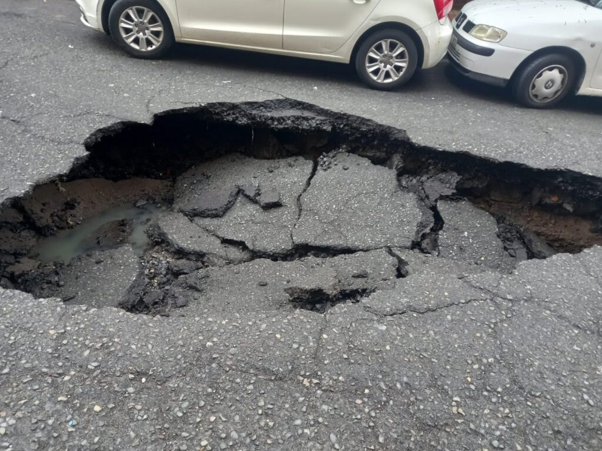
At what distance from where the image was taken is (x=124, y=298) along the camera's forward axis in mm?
3203

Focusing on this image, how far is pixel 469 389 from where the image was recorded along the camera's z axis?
2.33 m

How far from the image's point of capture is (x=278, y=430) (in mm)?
2104

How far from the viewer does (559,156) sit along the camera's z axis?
4.19m

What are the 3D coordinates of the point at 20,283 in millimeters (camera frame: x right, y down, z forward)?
(-2071, 432, 3123)

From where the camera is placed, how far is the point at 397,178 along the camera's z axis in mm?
4188

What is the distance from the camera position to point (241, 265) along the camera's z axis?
11.5ft

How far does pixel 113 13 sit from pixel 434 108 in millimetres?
4077

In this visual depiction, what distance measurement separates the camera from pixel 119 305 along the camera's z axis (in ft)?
10.3

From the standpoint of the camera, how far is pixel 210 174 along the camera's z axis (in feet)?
14.9

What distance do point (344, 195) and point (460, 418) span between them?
2.27 m

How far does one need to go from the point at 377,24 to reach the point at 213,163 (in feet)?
8.45

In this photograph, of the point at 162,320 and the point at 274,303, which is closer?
the point at 162,320

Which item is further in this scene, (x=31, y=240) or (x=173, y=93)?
(x=173, y=93)

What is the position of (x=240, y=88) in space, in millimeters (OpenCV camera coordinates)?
(-686, -1562, 4809)

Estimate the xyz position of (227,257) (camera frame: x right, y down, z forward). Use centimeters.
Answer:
(-64, 28, 367)

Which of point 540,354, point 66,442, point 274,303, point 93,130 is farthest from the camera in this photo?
point 93,130

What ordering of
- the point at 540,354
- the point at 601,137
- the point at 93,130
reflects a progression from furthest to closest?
the point at 601,137
the point at 93,130
the point at 540,354

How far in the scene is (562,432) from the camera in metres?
2.19

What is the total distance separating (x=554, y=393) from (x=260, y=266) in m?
2.14

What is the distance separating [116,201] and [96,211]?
0.24 metres

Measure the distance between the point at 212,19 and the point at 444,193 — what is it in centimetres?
343

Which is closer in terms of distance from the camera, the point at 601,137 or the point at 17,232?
the point at 17,232
